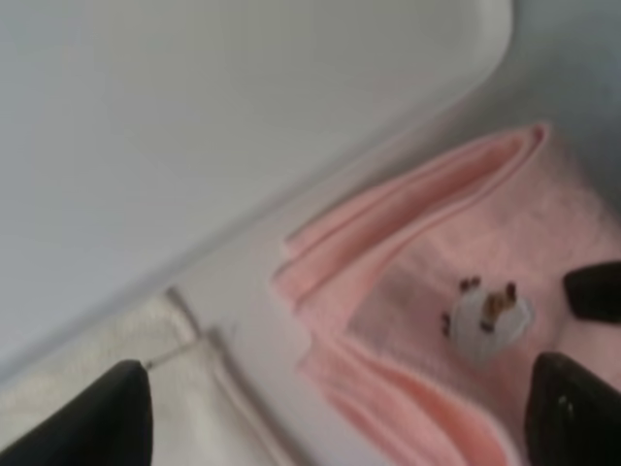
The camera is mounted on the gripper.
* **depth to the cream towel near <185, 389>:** 229 mm.
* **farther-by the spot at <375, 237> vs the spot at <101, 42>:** 38 mm.
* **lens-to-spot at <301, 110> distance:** 233 mm.
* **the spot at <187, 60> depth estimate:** 217 mm.
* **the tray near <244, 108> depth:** 225 mm.
